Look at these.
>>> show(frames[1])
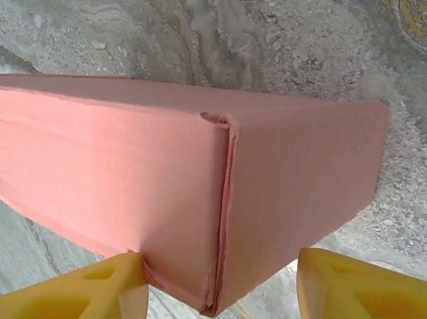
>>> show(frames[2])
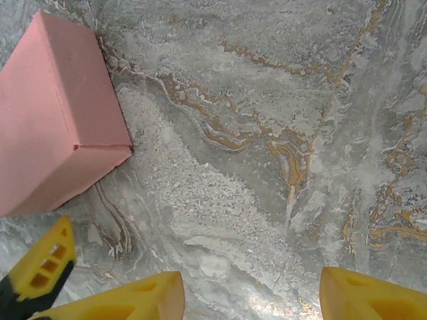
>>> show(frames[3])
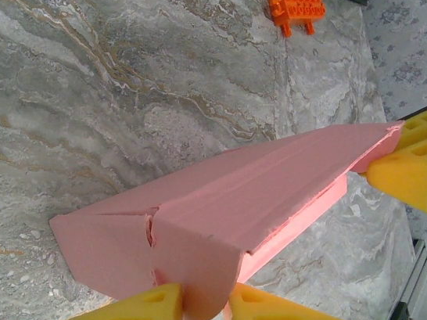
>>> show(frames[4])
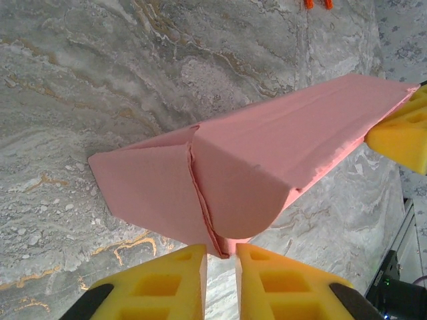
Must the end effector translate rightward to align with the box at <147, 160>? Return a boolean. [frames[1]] false
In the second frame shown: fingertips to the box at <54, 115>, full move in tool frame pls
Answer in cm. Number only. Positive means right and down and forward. [-12.9, -2.0, 12.6]
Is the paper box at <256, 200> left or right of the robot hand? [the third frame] right
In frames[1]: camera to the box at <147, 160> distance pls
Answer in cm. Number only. 8.8
